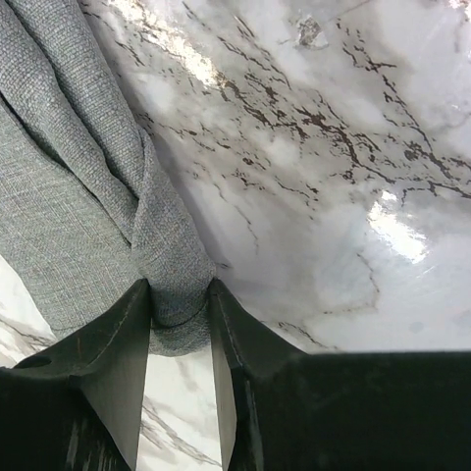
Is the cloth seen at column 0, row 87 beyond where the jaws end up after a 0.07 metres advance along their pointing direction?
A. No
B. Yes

A

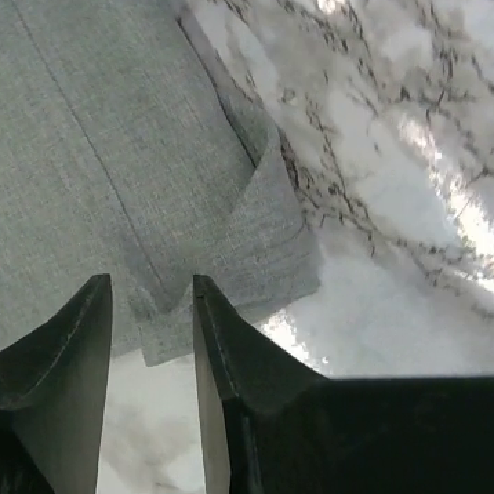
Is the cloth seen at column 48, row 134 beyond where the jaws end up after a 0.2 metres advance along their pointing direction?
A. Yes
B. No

B

